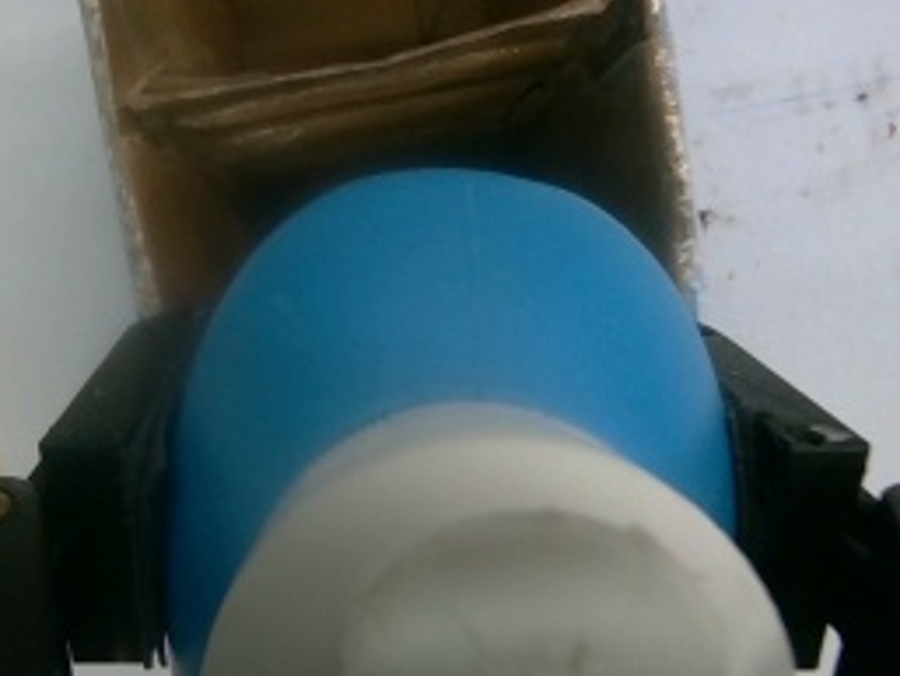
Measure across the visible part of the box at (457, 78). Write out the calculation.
Actual size: about 10.5 cm
Edge pixels: (98, 99), (665, 67)
Size in the image = sqrt((665 - 98)^2 + (99 - 67)^2) = 568 px
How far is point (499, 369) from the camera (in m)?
0.074
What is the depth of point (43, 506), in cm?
7.4
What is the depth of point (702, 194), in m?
0.300
